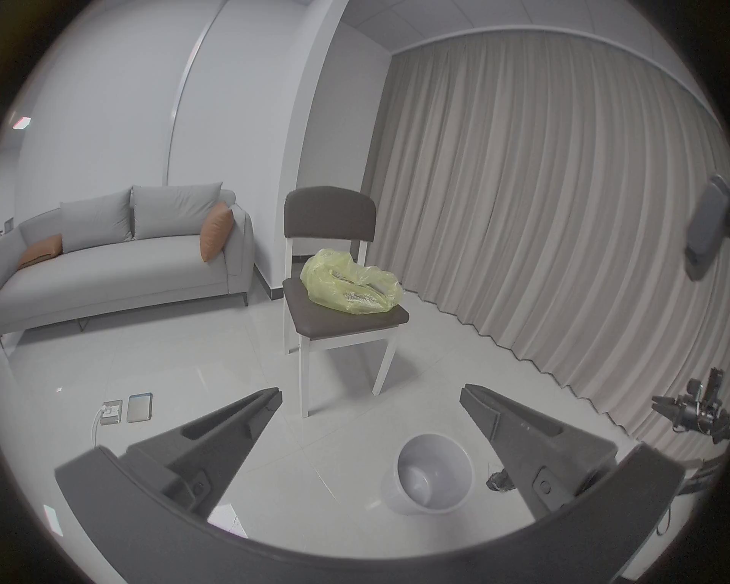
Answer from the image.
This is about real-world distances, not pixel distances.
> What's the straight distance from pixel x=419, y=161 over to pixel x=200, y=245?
roughly 191.8 centimeters
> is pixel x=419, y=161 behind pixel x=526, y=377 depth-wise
yes
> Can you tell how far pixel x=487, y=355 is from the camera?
roughly 123.1 centimeters
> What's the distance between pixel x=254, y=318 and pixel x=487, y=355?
roughly 161.4 centimeters
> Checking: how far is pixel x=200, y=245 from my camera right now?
roughly 86.0 centimeters
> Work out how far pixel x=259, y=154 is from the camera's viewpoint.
roughly 128.0 centimeters
